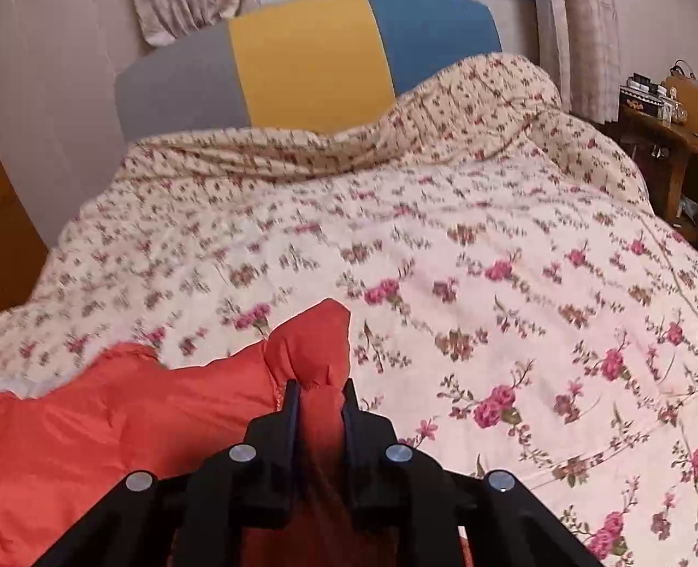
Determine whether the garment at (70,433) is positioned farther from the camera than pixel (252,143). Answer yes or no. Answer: No
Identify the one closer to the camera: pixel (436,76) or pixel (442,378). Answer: Pixel (442,378)
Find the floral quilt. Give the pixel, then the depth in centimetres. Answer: (480,270), 26 centimeters
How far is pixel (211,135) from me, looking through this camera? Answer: About 73 centimeters
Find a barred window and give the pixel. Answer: This photo doesn't show any barred window.
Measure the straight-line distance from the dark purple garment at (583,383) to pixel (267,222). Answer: There isn't a dark purple garment in this view.
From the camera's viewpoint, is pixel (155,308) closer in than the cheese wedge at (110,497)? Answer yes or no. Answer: The camera can't see the cheese wedge from here.
